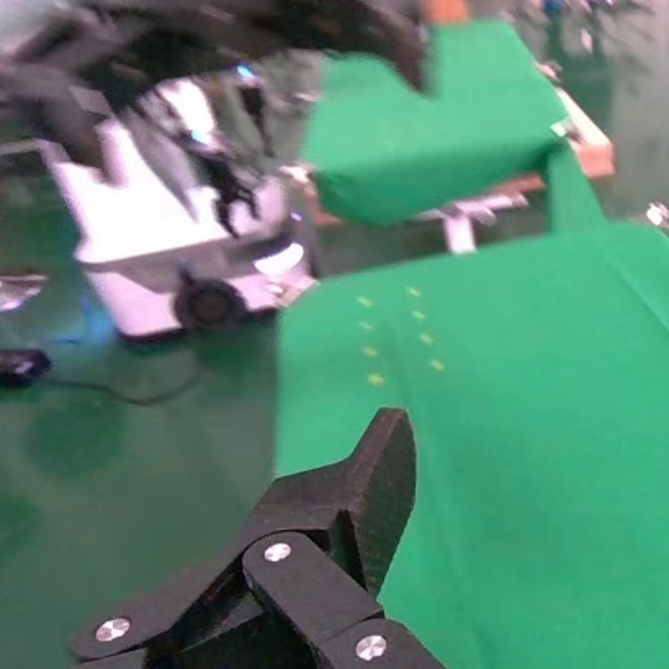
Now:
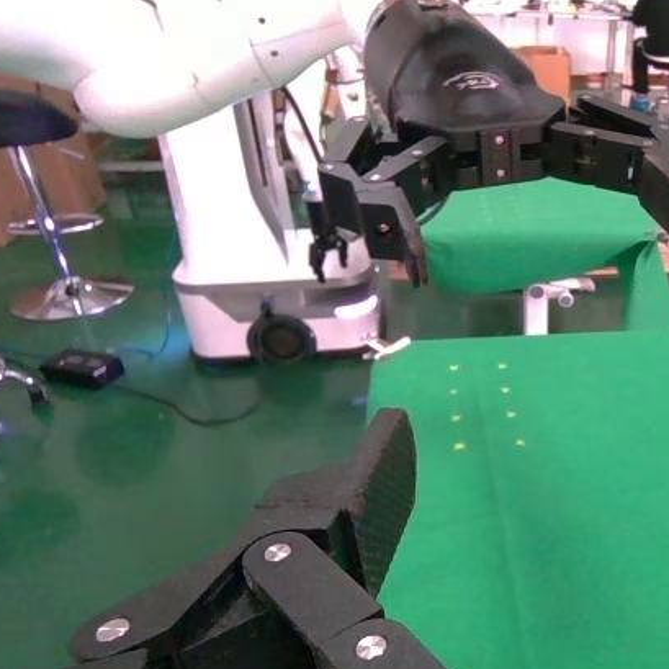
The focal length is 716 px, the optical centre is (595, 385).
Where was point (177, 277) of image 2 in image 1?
[81, 257]
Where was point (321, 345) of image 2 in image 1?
[252, 304]
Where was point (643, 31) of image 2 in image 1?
out of view
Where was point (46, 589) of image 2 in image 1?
[9, 593]
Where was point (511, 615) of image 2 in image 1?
[439, 541]
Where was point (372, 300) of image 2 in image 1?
[294, 248]
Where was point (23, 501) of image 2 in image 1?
out of view
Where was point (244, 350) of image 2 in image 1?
[172, 322]
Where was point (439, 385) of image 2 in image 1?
[351, 322]
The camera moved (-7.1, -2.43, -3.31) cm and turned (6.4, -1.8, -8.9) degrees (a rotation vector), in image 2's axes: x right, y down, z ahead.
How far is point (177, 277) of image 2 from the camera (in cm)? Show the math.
Same point in image 1: (81, 257)
Lens distortion: too large to triangulate
Depth by eye ≈ 203.3 cm
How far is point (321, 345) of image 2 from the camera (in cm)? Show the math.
Same point in image 1: (252, 304)
Lens distortion: small
With the camera's turn undone = (252, 304) rotated by (-6.4, 1.8, 8.9) degrees = (293, 336)
Shift in x = 293 − 321 = -28 px
Pixels from centre = 293 − 595 = -302 px
Depth = (focal length × move right − pixels from centre × move ahead) ÷ shift = (716 × (-7.1) − (-302) × (-3.31)) ÷ (-28) = (-5083.6 − 999.62) ÷ (-28) = -6083.22 ÷ (-28) = 217.3 cm
